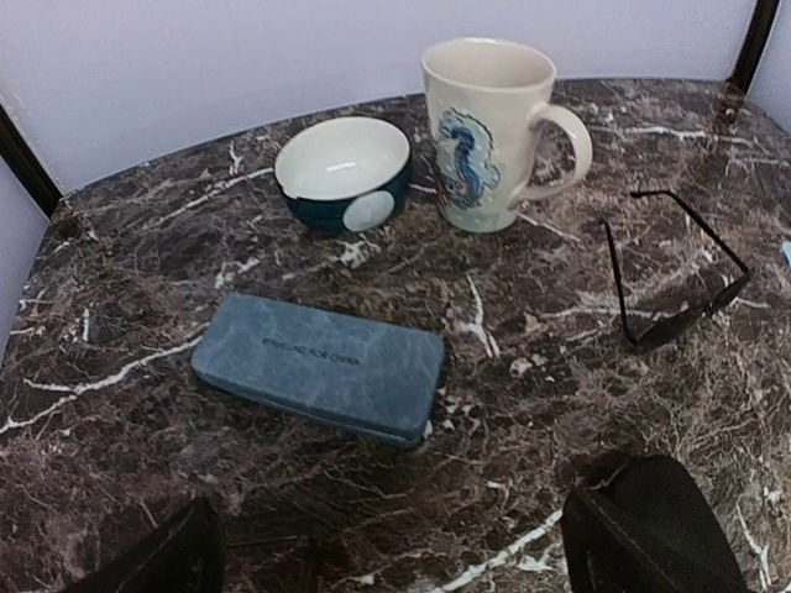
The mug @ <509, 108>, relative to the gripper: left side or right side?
right
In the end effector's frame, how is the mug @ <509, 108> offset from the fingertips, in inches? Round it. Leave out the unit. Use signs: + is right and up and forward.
(3, 4, 8)
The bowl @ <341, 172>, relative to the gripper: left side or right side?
left
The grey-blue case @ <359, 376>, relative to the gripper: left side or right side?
left
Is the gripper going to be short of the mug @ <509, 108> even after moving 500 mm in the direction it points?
No.
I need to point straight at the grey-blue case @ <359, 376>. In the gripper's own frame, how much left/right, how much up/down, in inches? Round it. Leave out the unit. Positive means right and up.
(-1, -2)
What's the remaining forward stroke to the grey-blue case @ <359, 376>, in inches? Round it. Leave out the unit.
6
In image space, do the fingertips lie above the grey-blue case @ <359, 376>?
No.
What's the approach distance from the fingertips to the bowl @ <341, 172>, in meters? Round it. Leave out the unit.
0.30
